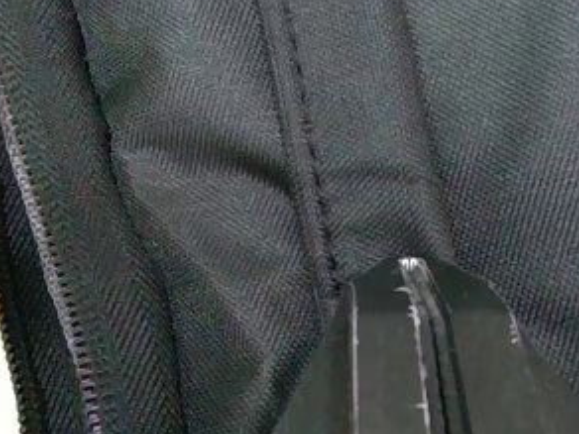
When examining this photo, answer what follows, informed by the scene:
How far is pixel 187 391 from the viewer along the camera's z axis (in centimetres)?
9.3

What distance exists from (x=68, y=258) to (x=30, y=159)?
13 mm

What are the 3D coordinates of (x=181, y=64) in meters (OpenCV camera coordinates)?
(-0.014, -0.020, 0.102)

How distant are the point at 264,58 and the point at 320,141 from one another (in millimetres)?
14

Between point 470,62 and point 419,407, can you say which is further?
point 470,62

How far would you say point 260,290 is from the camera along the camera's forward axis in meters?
0.093

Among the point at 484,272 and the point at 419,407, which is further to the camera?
the point at 484,272

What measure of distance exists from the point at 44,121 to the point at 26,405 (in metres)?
0.035

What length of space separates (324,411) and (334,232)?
0.032 meters

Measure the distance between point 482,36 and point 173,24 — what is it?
41 mm

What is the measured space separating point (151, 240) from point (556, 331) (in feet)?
0.166

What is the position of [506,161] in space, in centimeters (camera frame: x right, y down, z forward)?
(2.7, -0.7, 9.5)

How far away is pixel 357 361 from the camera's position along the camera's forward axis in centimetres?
6.8

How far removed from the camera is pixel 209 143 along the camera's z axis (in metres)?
0.099

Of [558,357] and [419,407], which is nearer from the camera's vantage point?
[419,407]

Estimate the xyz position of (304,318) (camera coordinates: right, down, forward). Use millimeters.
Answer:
(2, 12, 91)

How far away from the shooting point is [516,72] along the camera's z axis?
98 millimetres

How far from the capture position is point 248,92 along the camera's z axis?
100 millimetres

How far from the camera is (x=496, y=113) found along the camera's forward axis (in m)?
0.097

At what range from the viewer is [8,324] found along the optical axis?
10.1cm

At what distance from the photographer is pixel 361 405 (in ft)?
0.209
